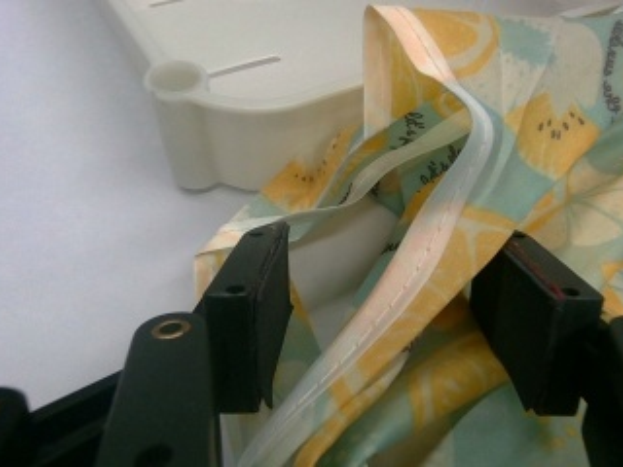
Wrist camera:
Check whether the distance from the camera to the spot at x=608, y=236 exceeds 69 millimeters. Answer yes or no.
yes

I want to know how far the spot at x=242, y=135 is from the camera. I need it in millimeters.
Looks like 117 millimeters.

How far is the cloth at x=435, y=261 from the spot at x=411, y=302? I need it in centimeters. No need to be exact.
It comes to 1 centimeter.

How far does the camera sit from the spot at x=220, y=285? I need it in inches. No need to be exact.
I'd estimate 3 inches.

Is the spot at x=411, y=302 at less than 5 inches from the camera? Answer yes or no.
yes

